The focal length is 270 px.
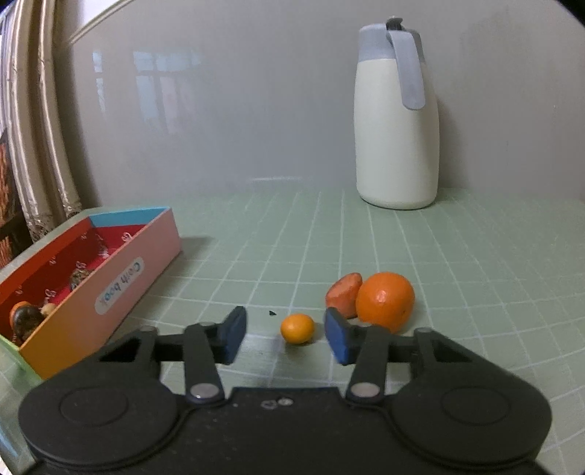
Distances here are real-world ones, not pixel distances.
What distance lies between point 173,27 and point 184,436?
658 millimetres

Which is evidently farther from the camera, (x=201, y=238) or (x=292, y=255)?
(x=201, y=238)

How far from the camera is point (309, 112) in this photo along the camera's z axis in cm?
44.5

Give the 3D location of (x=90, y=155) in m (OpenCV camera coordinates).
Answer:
(-0.560, -0.268, 0.593)

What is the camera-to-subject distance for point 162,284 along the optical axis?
266 millimetres

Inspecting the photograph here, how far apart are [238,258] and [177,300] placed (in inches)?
3.41

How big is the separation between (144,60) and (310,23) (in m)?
0.373

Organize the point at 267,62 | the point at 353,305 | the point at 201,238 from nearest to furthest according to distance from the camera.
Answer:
the point at 353,305 → the point at 201,238 → the point at 267,62

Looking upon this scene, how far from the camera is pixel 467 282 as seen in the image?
0.689ft

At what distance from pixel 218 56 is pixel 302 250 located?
423mm

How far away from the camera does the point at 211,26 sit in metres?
0.388

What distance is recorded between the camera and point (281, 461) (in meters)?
0.037

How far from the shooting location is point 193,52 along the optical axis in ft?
1.383

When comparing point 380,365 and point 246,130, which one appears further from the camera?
point 246,130

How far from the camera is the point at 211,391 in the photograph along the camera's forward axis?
0.056 metres

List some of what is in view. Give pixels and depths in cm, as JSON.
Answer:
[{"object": "small orange", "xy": [297, 329], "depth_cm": 17.2}]

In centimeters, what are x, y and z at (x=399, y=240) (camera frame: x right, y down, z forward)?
(12.8, -0.9, 29.0)

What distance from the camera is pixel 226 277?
26.7 centimetres
